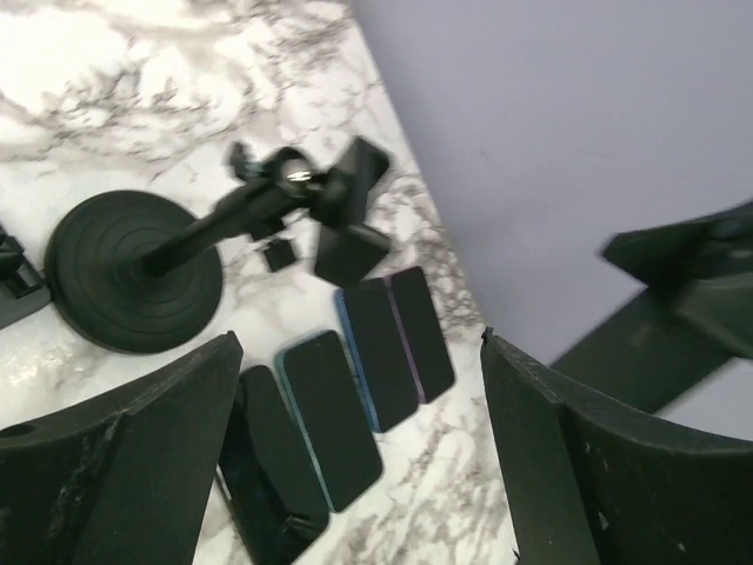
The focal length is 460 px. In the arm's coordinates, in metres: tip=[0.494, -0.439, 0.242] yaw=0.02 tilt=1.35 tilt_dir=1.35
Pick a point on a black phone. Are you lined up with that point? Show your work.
Black phone: pixel (314, 370)
Going straight down, the gripper lands at: (122, 405)
Offset right in the image ≈ 0.145 m
Offset up in the image ≈ 0.042 m
Image right, in the arm's axes = (cos(yaw), sin(yaw)) = (cos(0.02), sin(0.02)) = (1.000, 0.020)
Image up, in the arm's axes = (-sin(yaw), cos(yaw)) = (-0.020, 1.000)
Move = offset right * image right + offset up * image up = 0.145 * (1.000, 0.020) + 0.042 * (-0.020, 1.000) = (0.144, 0.045) m
New position = tip + move = (0.494, -0.439) + (0.144, 0.045) = (0.638, -0.394) m
Length of the move = sqrt(0.144^2 + 0.045^2) = 0.151 m
Lined up (within 0.02 m)? 0.151 >= 0.02, so no
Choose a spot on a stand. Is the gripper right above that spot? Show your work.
Stand: pixel (132, 264)
Going straight down, the gripper lands at: (122, 405)
Offset right in the image ≈ -0.016 m, ignoring height (the point only appears right of the landing spot because of the viewpoint)
Offset up in the image ≈ 0.086 m
Image right, in the arm's axes = (cos(yaw), sin(yaw)) = (cos(0.02), sin(0.02)) = (1.000, 0.020)
Image up, in the arm's axes = (-sin(yaw), cos(yaw)) = (-0.020, 1.000)
Move = offset right * image right + offset up * image up = -0.016 * (1.000, 0.020) + 0.086 * (-0.020, 1.000) = (-0.018, 0.086) m
New position = tip + move = (0.494, -0.439) + (-0.018, 0.086) = (0.476, -0.353) m
Length of the move = sqrt((-0.018)^2 + 0.086^2) = 0.088 m
Lined up (within 0.02 m)? 0.088 >= 0.02, so no
